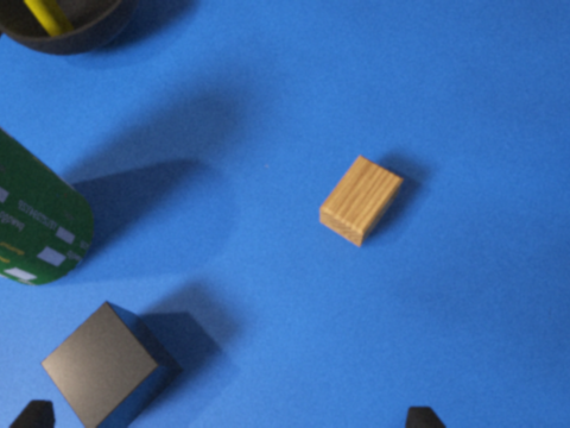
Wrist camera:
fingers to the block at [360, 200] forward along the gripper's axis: 0.133m
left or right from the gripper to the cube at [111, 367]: Left
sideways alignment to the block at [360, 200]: 0.066m right
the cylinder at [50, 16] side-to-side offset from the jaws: 0.128m left
